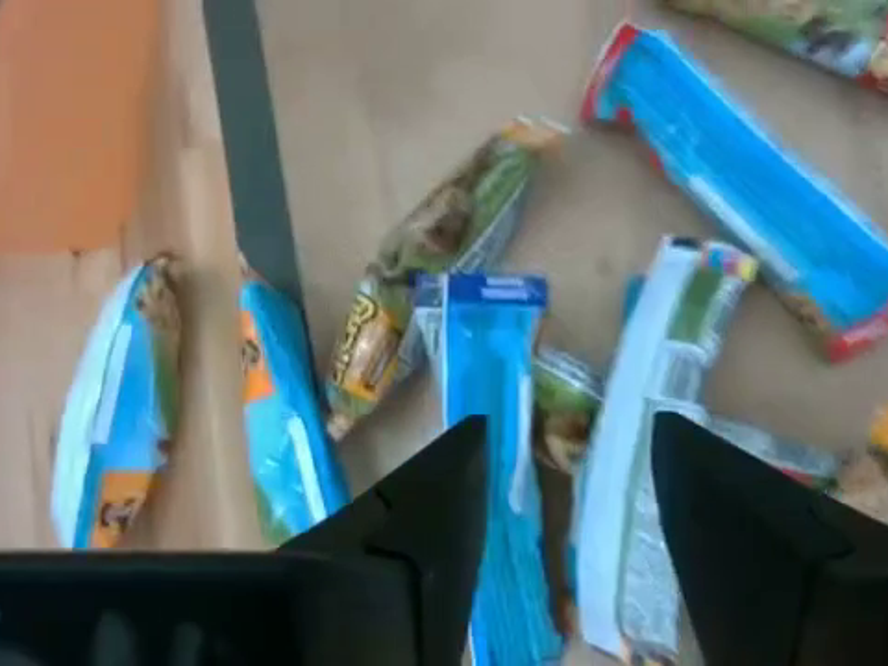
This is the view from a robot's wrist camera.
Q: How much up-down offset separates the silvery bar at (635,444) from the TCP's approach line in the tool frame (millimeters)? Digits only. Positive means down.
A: +33
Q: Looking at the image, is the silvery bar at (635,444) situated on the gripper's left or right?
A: right
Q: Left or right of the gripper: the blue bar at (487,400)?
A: left
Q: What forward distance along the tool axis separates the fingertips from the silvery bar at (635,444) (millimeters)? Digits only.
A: 57
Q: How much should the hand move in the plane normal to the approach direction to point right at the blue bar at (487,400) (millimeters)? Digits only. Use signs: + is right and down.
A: [-21, +24]
